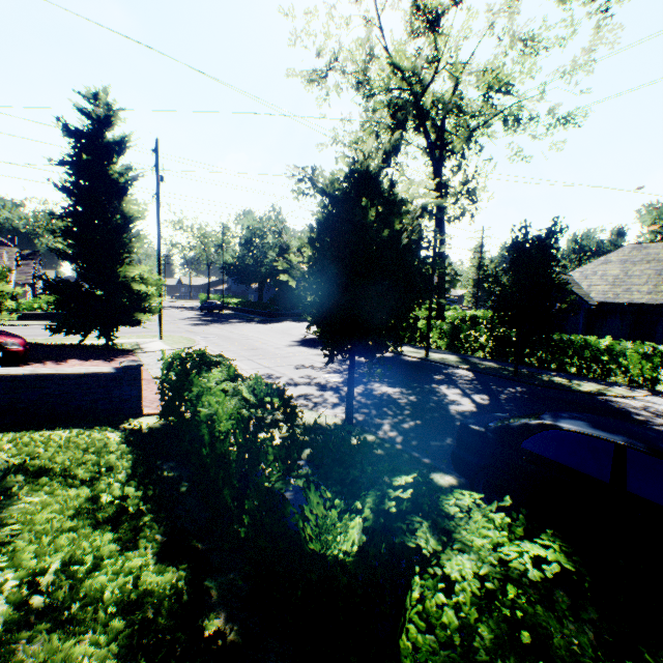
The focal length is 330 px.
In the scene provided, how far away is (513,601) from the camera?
2.24 meters

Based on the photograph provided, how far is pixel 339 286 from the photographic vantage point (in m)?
6.61

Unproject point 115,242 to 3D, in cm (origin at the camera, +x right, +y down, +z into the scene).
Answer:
(-1046, -429, 1605)

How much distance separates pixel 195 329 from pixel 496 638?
90.6 feet

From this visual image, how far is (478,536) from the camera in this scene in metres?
2.33

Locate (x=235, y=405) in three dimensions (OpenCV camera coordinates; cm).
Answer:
(-143, 111, 496)

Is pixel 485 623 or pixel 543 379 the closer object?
pixel 485 623

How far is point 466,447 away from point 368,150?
18.5 ft

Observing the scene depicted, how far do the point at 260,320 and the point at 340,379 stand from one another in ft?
84.9

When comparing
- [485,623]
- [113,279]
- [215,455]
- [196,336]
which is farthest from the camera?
[196,336]

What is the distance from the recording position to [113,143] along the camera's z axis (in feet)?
51.5

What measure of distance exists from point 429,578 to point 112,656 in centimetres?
232

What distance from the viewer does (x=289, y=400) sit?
468cm

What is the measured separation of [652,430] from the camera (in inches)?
175

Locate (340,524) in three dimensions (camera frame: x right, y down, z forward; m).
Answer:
(0.06, 1.33, 2.29)

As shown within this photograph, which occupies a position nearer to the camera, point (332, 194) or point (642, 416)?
point (332, 194)

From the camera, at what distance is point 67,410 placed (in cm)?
725

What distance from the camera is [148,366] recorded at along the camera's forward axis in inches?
546

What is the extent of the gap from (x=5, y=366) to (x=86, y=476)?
9150mm

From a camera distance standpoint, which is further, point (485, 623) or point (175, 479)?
point (175, 479)

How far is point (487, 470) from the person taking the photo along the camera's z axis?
4.99m

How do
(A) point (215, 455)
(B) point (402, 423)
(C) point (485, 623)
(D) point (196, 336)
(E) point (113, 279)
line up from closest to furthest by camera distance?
(C) point (485, 623) < (A) point (215, 455) < (B) point (402, 423) < (E) point (113, 279) < (D) point (196, 336)

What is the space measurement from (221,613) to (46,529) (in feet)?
6.00
